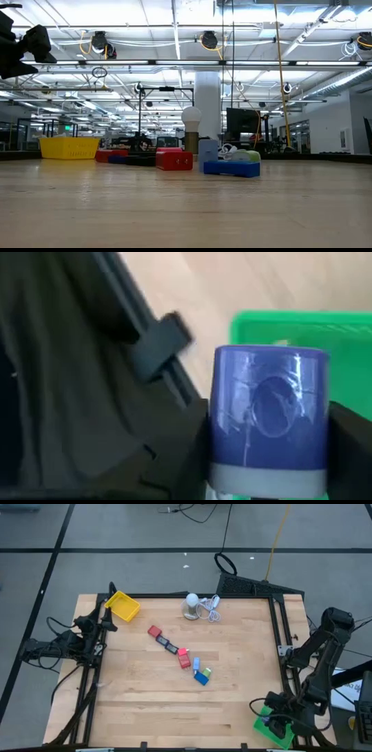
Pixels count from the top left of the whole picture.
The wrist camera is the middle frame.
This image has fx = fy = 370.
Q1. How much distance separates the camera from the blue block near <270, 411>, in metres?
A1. 0.083 metres

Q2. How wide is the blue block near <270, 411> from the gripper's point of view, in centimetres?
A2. 2.8 centimetres

